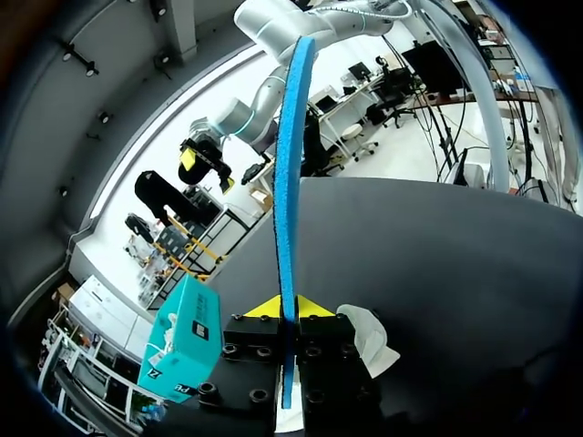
Looking through the camera, the spot at pixel [187, 245] is about 2.6 meters away.
Looking through the camera, the spot at pixel [161, 115] is about 2.1 meters away.
Looking through the camera, the spot at pixel [127, 275] is about 2.6 meters away.
Looking through the camera, the spot at pixel [319, 136] is about 2.3 meters away.
